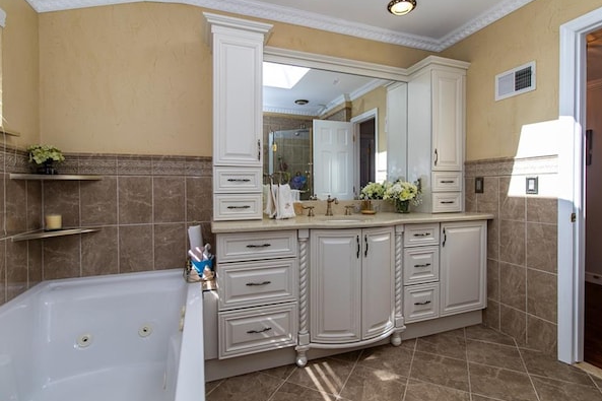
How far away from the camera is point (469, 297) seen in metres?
2.51

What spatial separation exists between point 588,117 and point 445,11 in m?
2.54

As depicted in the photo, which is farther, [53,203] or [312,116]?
[312,116]

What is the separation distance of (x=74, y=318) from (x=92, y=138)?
3.71ft

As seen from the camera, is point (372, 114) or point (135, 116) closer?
point (135, 116)

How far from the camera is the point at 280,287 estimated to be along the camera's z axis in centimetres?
201

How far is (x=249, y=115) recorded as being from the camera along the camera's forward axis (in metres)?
2.20

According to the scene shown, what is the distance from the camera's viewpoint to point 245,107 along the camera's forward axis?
219 cm

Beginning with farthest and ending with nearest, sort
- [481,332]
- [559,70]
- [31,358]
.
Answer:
[481,332]
[559,70]
[31,358]

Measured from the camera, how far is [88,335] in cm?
191

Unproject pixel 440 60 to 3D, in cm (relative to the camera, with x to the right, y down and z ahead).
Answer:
(116, -116, 266)

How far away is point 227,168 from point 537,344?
2456 millimetres

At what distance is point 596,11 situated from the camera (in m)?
1.86

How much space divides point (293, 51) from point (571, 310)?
263cm

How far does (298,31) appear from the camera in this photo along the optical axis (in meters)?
2.64

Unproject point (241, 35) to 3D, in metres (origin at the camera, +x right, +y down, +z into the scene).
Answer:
(-0.39, -1.10, 2.15)

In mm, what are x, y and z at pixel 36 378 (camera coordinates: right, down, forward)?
(-1364, 916, 1694)

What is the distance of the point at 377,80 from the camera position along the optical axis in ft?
9.45

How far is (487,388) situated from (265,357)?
1299 millimetres

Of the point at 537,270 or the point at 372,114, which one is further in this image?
the point at 372,114

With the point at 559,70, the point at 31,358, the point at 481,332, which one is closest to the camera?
the point at 31,358

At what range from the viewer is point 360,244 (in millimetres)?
2066

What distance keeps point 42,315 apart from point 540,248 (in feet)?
10.3
